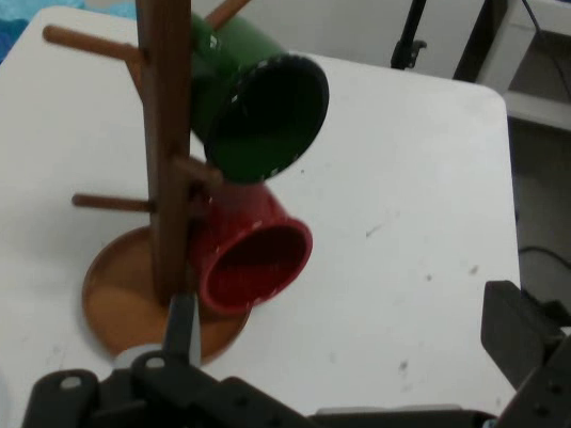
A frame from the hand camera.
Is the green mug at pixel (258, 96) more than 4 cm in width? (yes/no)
Yes.

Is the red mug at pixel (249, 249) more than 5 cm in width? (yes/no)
Yes.

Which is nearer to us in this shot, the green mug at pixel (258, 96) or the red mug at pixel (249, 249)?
green mug

